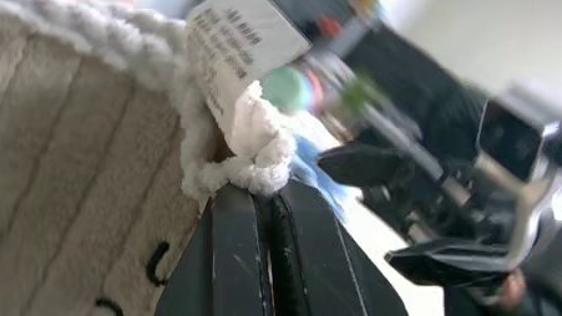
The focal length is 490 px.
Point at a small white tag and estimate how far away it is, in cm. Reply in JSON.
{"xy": [242, 36], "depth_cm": 9.3}
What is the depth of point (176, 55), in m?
0.112
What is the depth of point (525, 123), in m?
0.246
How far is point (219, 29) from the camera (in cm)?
9.6
